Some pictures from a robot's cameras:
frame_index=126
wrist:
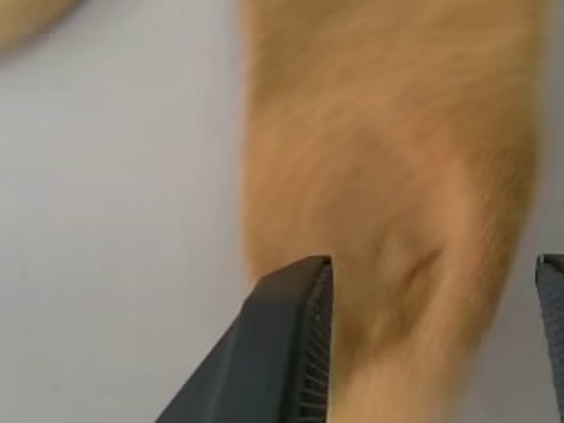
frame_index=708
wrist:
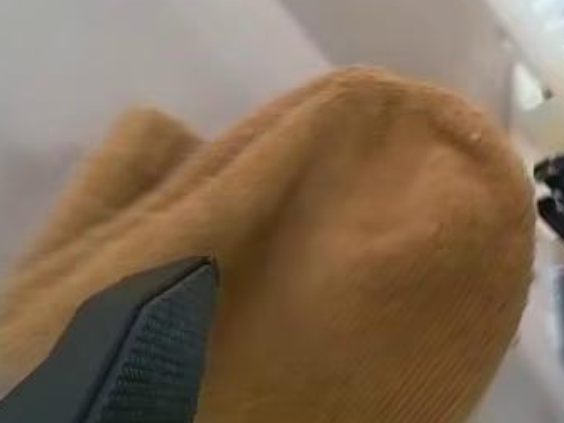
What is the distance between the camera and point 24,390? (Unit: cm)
6.9
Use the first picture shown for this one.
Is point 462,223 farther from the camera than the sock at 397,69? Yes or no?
no
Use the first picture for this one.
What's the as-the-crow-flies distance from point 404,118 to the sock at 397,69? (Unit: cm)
1.3
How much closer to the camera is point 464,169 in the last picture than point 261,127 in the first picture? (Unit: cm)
2.2
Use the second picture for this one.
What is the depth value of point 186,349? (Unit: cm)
9.1
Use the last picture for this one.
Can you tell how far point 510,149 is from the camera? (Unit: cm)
12.7
